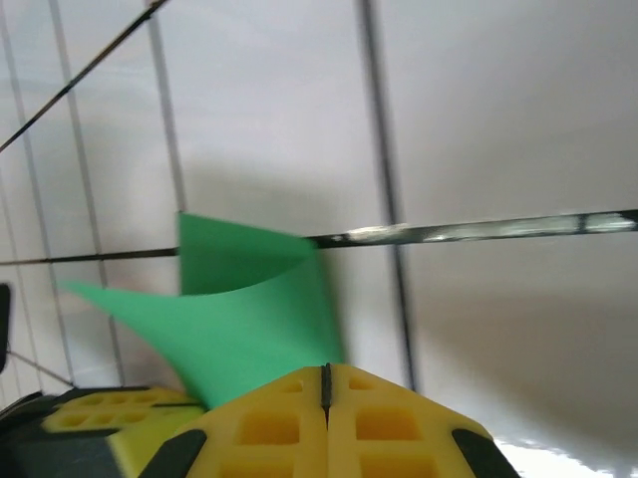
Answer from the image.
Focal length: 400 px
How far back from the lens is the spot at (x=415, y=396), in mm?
It's about 73 millimetres away.
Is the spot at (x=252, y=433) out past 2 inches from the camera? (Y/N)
Y
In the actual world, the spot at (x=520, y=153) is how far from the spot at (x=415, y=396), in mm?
They're about 54 millimetres apart.
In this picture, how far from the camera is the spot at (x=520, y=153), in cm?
8.1 centimetres, roughly.
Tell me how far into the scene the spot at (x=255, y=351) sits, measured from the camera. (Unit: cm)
13.7 centimetres.
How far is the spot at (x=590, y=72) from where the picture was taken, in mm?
It's roughly 72 millimetres from the lens.
